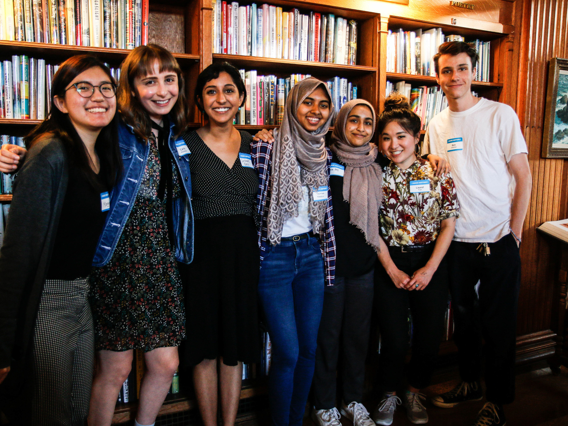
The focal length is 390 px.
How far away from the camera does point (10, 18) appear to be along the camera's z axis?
6.12 ft

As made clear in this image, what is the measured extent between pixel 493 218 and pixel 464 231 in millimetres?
168

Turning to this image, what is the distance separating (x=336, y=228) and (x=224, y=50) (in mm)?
1220

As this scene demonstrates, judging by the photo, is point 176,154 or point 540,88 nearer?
point 176,154

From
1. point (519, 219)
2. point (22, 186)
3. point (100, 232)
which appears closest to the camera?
point (22, 186)

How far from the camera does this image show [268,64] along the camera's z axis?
2.35 m

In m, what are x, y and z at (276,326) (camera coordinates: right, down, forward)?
(-0.04, 0.54, 1.83)

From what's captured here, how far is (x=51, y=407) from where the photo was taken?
1.26m

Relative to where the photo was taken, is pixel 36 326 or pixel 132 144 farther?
pixel 132 144

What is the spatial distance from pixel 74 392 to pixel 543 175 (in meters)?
3.30

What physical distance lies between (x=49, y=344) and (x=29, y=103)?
4.42 feet

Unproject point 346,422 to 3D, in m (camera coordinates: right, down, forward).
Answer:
(0.36, 1.21, 2.23)

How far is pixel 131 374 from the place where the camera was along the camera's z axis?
2.17m

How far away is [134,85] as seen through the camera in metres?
1.64

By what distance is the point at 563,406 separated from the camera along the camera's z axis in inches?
96.4

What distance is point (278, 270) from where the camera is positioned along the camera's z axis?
1856 millimetres

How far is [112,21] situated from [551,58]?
3.03 metres

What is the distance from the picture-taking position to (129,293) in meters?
1.52

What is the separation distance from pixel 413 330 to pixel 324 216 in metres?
1.01

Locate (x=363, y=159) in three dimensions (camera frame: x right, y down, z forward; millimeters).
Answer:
(421, -281, 2050)

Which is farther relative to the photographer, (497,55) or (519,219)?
(497,55)

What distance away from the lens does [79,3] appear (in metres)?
1.98

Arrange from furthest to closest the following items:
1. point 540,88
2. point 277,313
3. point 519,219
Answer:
point 540,88
point 519,219
point 277,313
